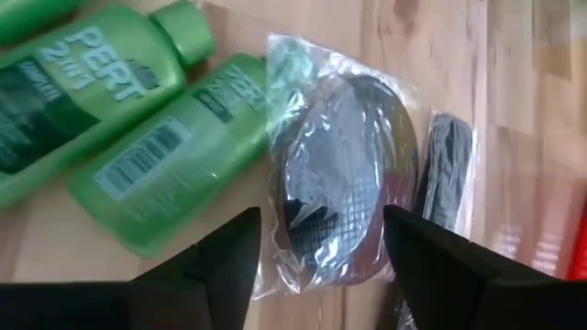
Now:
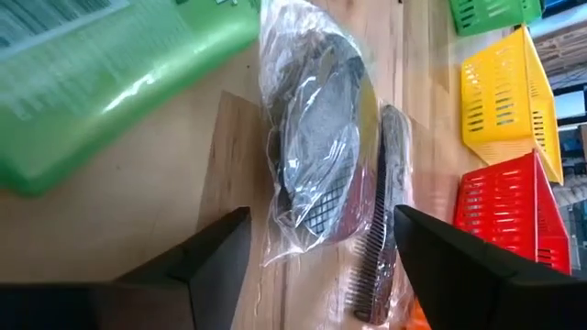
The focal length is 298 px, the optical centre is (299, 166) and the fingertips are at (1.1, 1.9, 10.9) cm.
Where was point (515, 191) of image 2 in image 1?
out of view
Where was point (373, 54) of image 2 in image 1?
[442, 72]
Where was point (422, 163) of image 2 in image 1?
[520, 173]
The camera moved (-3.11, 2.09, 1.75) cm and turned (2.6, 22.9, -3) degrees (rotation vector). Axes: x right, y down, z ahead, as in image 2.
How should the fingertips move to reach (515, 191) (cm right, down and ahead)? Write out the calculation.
Same point in image 1: out of view, so can't triangulate
Estimated depth ~ 22.7 cm
Right of the camera ~ 16.7 cm
Down from the camera ~ 1.9 cm
Offset = (right, down, depth) - fingertips = (16.7, 1.9, 22.7) - (1.1, 1.9, 10.9) = (15.6, 0.0, 11.8) cm
Between the fingers? no
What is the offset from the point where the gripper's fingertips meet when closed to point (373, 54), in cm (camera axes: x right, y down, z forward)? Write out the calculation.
Same point in image 1: (442, 72)
Lens distortion: small
Corrected for the turn = (442, 72) rotated by (-2.6, -22.9, 3) degrees = (316, 99)
Parallax in x = 316 - 373 = -57 px
Pixels from centre = 316 - 299 = 17 px
Depth = (focal length * move right - pixels from centre * move ahead) / parallax = (298 * (-3.11) - 17 * 1.75) / (-57) = (-926.78 - 29.75) / (-57) = -956.53 / (-57) = 16.8 cm
Right of the camera = (x - centre x) * depth / focal length = (373 - 299) * 16.8 / 298 = 4.2 cm
Down from the camera = (y - centre y) * depth / focal length = (54 - 166) * 16.8 / 298 = -6.3 cm
Offset = (right, down, depth) - fingertips = (4.2, -6.3, 16.8) - (1.1, 1.9, 10.9) = (3.1, -8.2, 5.9) cm
Between the fingers? no
